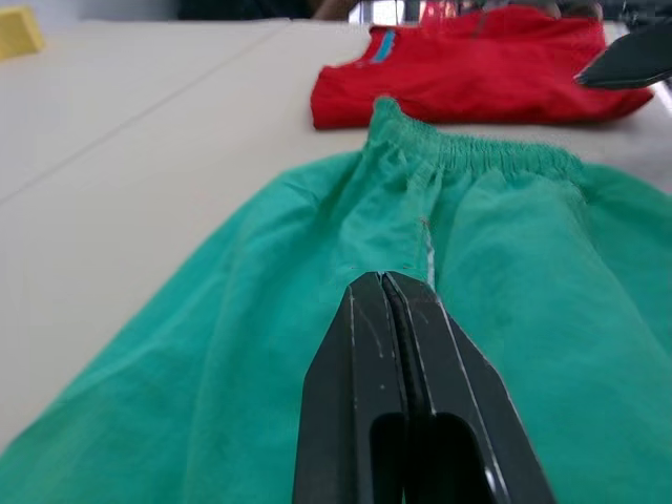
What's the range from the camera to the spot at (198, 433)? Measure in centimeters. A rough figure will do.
10cm.
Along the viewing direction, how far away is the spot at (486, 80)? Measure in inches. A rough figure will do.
12in.
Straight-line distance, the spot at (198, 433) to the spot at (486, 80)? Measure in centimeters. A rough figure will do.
30cm.
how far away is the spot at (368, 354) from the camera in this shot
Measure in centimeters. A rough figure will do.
6cm.
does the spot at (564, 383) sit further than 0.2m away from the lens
No.
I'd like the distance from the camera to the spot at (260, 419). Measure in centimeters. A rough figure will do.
10cm.
